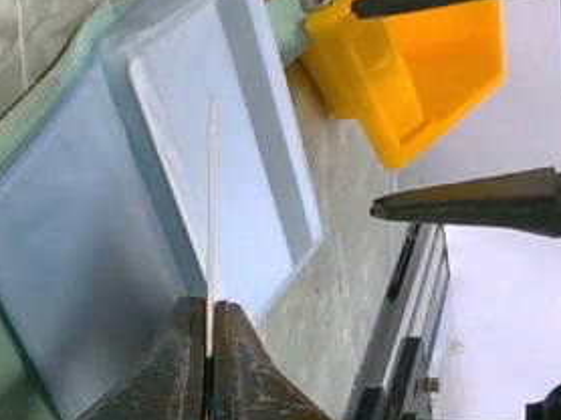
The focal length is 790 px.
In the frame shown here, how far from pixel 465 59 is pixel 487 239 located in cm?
35.0

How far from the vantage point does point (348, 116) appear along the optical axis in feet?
1.147

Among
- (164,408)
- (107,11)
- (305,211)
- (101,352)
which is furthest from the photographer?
(305,211)

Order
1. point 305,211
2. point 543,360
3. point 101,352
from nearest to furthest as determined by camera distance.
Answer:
1. point 101,352
2. point 305,211
3. point 543,360

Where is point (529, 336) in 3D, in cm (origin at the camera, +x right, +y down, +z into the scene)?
(22.2, 11.3, 72.3)

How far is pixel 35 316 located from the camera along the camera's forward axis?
0.468ft

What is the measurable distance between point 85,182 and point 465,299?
61.0cm

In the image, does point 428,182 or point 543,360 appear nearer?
point 428,182

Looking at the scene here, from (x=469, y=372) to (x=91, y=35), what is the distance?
25.42 inches

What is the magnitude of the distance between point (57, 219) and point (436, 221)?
0.118 m

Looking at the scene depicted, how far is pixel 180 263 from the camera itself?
0.651ft

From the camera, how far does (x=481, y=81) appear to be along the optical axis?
0.367 metres

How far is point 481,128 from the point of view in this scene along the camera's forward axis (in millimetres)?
651

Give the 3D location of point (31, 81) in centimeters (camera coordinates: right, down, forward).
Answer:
(-5.2, -2.7, 16.3)

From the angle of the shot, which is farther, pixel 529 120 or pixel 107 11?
pixel 529 120

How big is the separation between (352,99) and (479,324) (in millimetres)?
458

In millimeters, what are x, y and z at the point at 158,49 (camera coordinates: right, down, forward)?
(-28, -37, 181)

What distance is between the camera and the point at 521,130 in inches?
25.32

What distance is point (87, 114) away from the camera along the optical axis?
0.163 m

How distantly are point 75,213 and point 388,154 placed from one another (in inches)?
8.84

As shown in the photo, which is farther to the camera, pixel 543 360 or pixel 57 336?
pixel 543 360

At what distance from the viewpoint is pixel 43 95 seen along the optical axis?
0.157m

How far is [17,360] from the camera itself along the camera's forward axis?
14.0 centimetres
